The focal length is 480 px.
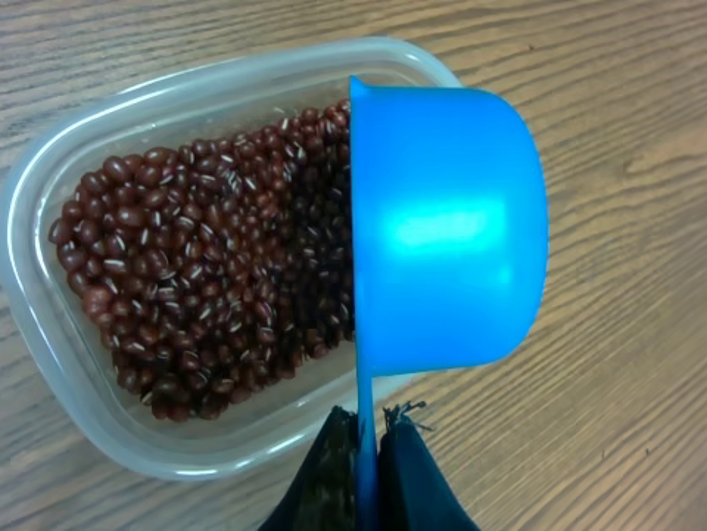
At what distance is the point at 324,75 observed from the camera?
0.539 feet

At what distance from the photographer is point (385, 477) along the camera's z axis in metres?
0.07

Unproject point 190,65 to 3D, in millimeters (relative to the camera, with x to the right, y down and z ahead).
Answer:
(-70, -86, 210)

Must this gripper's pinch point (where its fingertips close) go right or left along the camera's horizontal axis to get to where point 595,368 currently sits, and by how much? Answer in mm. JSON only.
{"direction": "right", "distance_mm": 150}

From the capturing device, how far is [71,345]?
0.13 m

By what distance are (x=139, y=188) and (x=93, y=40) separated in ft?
0.28

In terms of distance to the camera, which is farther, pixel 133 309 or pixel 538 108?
pixel 538 108

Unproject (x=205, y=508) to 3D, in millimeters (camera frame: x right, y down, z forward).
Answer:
(-63, 105, 210)

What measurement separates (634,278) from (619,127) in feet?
0.33

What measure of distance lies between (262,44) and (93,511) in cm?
20.9

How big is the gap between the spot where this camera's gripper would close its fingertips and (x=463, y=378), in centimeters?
17.5

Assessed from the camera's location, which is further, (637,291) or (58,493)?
(637,291)

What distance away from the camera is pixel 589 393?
0.966 ft

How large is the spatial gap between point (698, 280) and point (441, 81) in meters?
0.29

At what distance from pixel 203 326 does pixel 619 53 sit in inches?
12.54

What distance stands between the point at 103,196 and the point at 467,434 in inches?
8.31

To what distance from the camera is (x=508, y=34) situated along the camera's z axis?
0.28 meters

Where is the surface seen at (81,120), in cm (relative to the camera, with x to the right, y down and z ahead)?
(-7.2, -3.9, 13.0)

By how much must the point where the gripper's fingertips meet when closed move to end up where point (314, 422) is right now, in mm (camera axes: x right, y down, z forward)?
(-18, 17, 64)

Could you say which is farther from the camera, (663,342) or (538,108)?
(663,342)

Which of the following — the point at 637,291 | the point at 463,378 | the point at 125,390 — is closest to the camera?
the point at 125,390

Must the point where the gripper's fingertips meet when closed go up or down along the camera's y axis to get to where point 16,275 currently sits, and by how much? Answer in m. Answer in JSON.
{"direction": "up", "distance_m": 0.032}

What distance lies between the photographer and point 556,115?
0.29m

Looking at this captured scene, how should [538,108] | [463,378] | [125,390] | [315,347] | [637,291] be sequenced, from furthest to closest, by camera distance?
[637,291]
[538,108]
[463,378]
[315,347]
[125,390]

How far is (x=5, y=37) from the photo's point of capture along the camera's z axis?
0.610ft

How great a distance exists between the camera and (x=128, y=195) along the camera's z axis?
15.3cm

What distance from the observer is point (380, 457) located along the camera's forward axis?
0.08m
